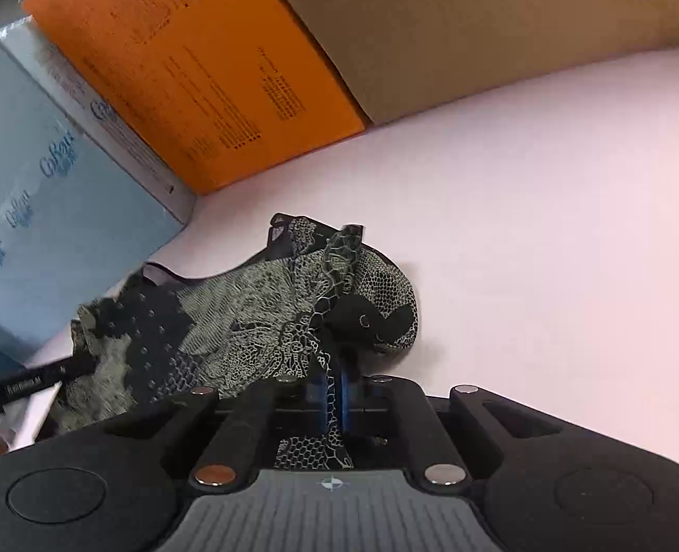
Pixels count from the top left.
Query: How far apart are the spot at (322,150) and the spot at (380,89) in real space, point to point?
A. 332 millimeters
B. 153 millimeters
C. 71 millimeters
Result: C. 71 millimeters
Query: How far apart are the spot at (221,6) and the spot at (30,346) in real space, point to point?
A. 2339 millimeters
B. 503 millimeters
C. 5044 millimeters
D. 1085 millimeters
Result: B. 503 millimeters
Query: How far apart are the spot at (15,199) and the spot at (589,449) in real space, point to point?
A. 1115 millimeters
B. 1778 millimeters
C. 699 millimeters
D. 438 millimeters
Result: D. 438 millimeters
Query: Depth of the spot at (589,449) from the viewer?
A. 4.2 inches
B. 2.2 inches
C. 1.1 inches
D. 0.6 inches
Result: B. 2.2 inches
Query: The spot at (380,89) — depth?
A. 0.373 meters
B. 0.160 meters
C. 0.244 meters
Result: C. 0.244 meters
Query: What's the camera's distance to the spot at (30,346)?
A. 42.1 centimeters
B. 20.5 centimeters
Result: A. 42.1 centimeters
